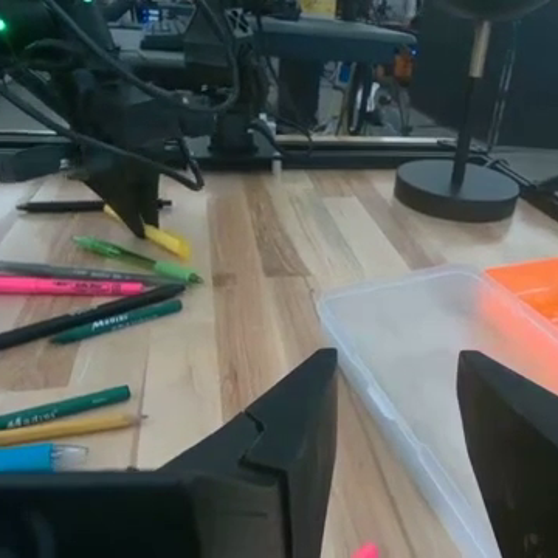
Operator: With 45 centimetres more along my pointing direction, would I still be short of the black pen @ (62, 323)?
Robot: no
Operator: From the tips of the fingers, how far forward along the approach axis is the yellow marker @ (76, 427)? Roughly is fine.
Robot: 13 centimetres
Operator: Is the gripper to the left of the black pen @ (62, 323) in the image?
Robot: no
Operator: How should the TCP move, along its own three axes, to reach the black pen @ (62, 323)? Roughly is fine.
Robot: left: 21 centimetres, down: 9 centimetres and forward: 21 centimetres
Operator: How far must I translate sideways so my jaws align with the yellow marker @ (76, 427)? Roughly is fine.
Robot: left: 16 centimetres
